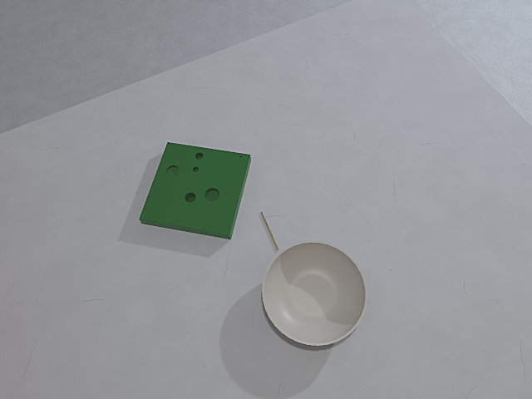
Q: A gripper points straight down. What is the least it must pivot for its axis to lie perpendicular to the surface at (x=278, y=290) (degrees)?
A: around 34°
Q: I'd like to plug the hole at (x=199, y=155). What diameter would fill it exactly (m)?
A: around 0.015 m
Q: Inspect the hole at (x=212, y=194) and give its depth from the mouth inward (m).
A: around 0.010 m
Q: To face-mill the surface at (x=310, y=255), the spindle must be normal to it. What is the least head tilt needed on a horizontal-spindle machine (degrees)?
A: around 48°
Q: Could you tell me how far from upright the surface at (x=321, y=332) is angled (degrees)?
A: around 51°
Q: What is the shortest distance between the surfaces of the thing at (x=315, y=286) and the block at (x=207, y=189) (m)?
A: around 0.088 m
